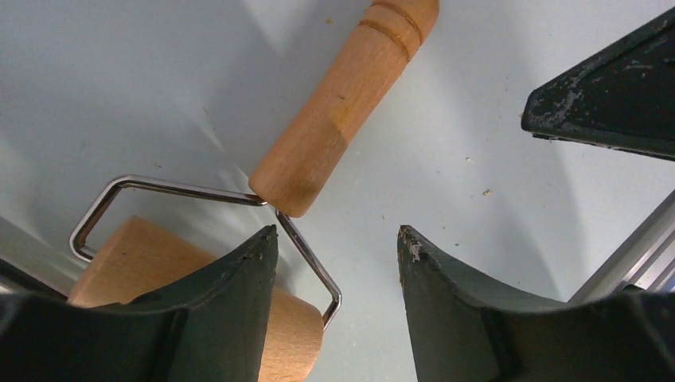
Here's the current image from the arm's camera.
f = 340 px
- depth from camera for the drum seen at 151,255
Report lengths in centimeters.
- 12.2 cm
- What's the depth to the surface at 208,76, in centimeters?
- 14.4 cm
- For this photo, is the surface at 406,364 or the surface at 547,282 closer to the camera?
- the surface at 406,364
